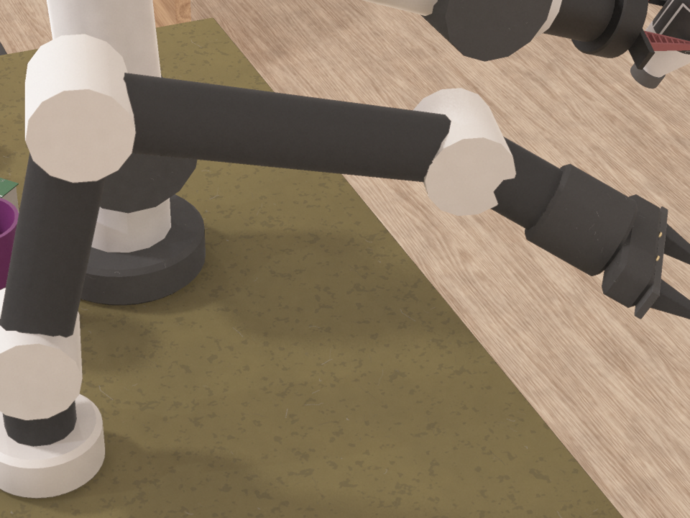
Compute the depth of the spot at pixel (604, 108) in camera coordinates.
Answer: Roughly 3.46m from the viewpoint.
Compute the depth of the spot at pixel (665, 1) in camera coordinates.
Answer: Roughly 1.45m from the viewpoint.
Compute the depth of the spot at pixel (460, 73) in camera coordinates.
Answer: Roughly 3.57m from the viewpoint.
Compute the depth of the spot at pixel (25, 286) in camera coordinates.
Answer: Roughly 1.02m from the viewpoint.
Compute the depth of the spot at pixel (166, 266) in camera coordinates.
Answer: Roughly 1.27m from the viewpoint.
